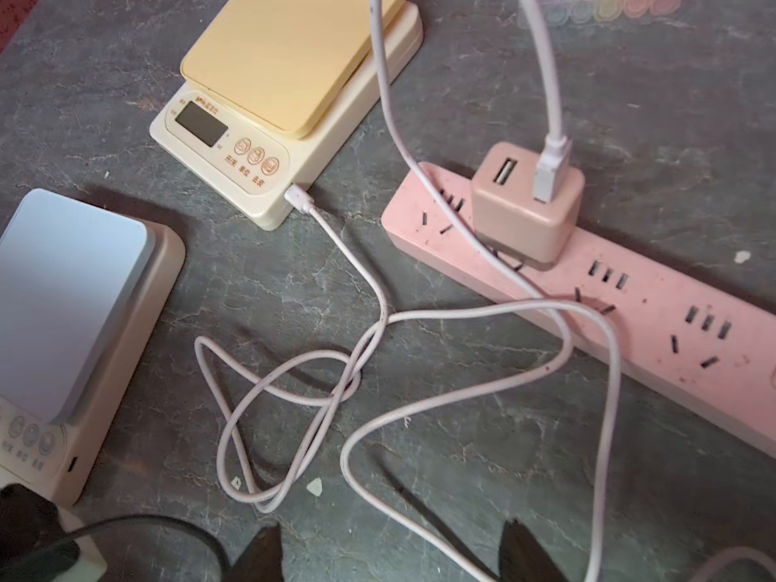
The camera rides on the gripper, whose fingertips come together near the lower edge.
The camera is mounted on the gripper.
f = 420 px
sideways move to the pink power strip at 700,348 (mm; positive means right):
130
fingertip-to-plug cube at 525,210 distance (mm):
125
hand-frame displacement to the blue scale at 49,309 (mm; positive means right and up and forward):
-213, -30, 175
